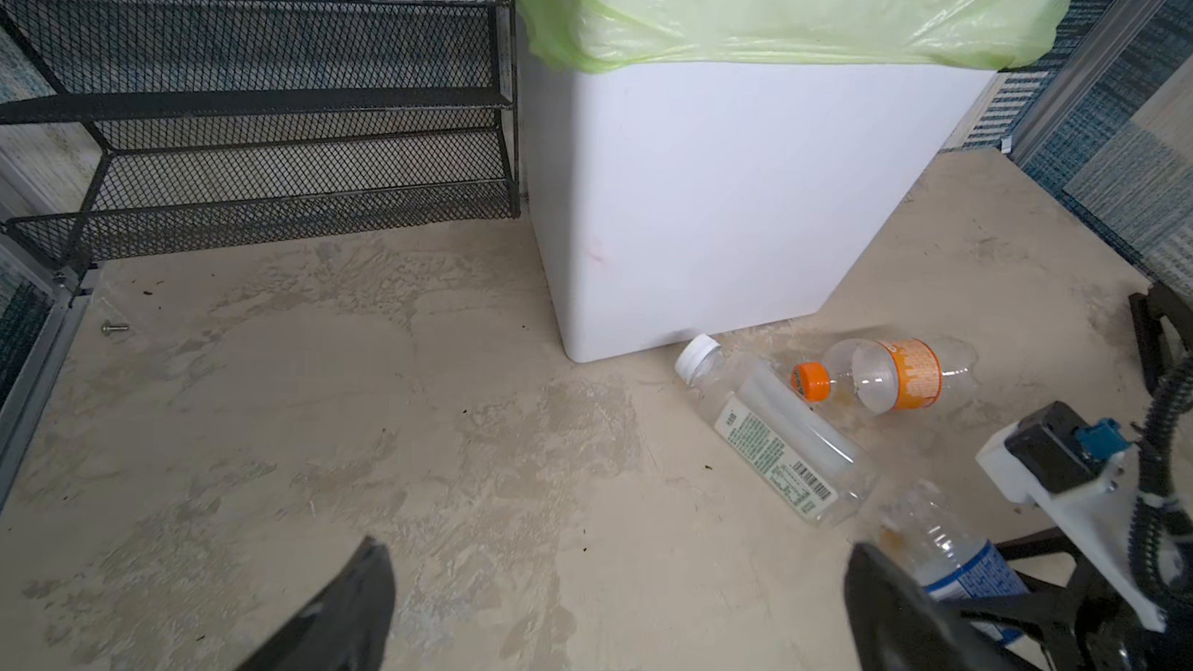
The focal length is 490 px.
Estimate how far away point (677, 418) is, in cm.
41.1
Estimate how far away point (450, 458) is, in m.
0.368
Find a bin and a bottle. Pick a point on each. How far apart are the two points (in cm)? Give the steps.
Bin: at (773, 20), depth ≈ 22.7 cm
Bottle: at (798, 453), depth ≈ 34.3 cm
Difference across the image ≈ 23.3 cm
Depth difference = 34.3 - 22.7 = 11.6 cm
Distance = sqrt(difference across the image^2 + depth difference^2) = sqrt(23.3^2 + 11.6^2) = 26.0 cm
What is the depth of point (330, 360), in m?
0.405
